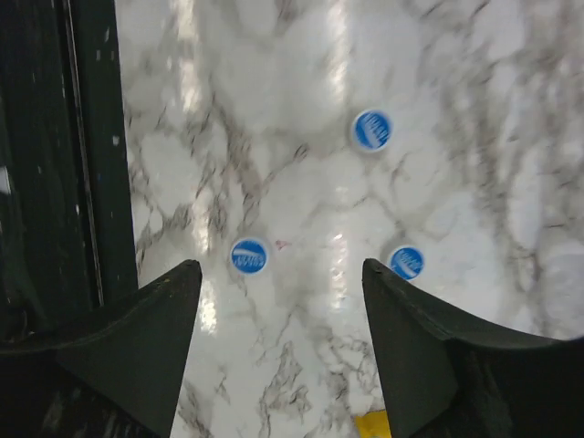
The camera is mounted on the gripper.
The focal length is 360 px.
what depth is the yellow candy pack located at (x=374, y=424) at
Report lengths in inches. 11.3 inches
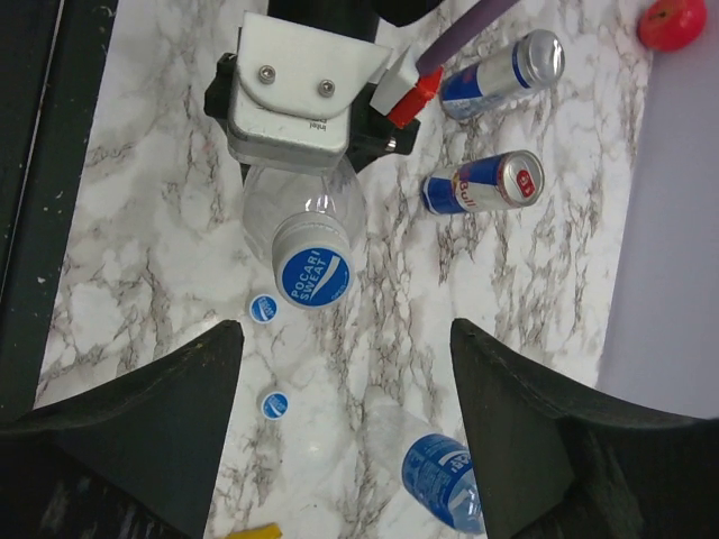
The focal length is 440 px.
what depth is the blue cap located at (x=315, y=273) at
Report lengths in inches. 6.3 inches
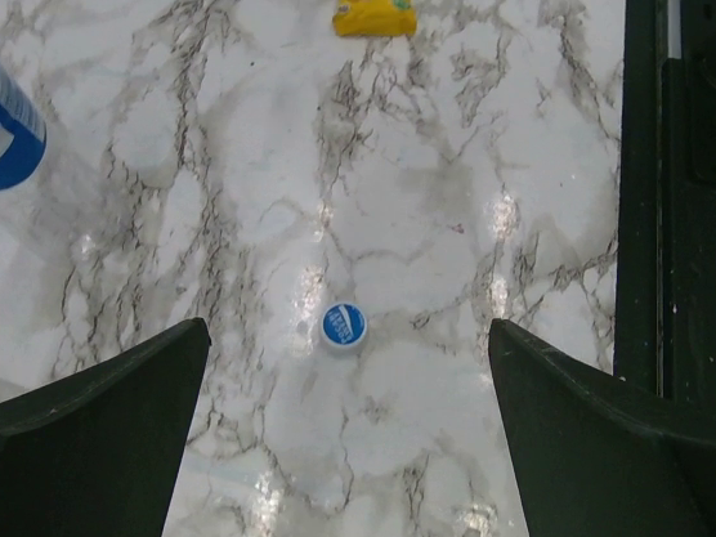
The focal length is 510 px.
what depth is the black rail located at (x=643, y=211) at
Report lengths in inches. 13.8 inches
